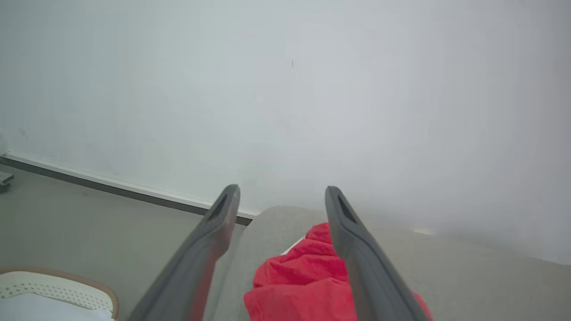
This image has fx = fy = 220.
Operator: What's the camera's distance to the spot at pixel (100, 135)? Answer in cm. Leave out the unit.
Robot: 71.5
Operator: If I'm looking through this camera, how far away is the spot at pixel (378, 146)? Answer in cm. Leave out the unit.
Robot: 58.0
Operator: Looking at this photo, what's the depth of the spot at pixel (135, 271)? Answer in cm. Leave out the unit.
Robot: 63.8
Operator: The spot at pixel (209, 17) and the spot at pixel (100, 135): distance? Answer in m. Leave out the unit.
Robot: 0.549
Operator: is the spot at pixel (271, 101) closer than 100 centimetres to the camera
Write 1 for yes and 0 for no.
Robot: 1
